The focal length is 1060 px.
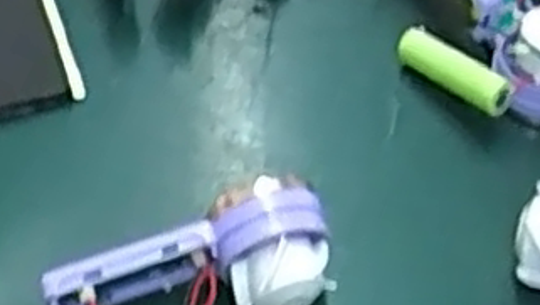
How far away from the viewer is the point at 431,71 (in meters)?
0.417

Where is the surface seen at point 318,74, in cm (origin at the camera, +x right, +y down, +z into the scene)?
(2.0, -3.1, 42.8)

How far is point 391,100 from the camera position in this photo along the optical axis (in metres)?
0.420

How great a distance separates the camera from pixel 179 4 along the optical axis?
445 millimetres

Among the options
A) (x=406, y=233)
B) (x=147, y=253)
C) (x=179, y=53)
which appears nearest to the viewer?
(x=147, y=253)

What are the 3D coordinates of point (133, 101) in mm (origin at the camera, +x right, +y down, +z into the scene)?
(-53, -20, 419)

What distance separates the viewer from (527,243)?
1.160 feet

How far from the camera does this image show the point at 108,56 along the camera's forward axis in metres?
0.433

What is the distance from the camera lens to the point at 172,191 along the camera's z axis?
0.395 metres

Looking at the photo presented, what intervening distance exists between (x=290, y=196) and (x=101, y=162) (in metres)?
0.087

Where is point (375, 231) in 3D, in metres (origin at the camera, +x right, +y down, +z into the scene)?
(0.039, 0.029, 0.386)

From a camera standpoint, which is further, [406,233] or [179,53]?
[179,53]

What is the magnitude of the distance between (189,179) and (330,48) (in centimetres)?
8.4

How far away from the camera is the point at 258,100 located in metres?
0.423

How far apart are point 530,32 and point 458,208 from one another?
73mm

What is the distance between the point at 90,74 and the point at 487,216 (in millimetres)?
164

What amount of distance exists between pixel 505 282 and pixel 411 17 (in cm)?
12.4

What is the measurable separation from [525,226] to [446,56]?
0.088m

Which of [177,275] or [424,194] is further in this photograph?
[424,194]

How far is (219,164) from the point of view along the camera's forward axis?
40.4 centimetres

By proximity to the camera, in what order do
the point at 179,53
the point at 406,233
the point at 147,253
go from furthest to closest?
1. the point at 179,53
2. the point at 406,233
3. the point at 147,253

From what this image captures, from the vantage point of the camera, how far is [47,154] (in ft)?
1.305

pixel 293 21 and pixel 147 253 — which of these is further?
pixel 293 21
